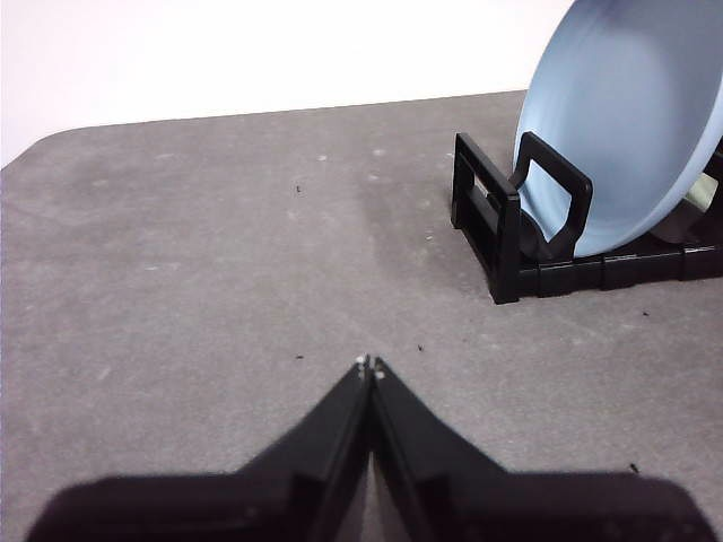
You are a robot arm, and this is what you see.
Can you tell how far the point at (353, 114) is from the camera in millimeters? 697
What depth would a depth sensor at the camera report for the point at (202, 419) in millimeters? 269
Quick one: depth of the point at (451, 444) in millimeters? 86
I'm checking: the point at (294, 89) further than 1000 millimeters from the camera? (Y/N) N.
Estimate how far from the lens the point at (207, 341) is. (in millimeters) 321
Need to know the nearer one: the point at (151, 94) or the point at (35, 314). point at (35, 314)
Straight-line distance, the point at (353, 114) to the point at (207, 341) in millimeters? 463
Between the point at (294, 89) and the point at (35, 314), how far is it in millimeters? 484
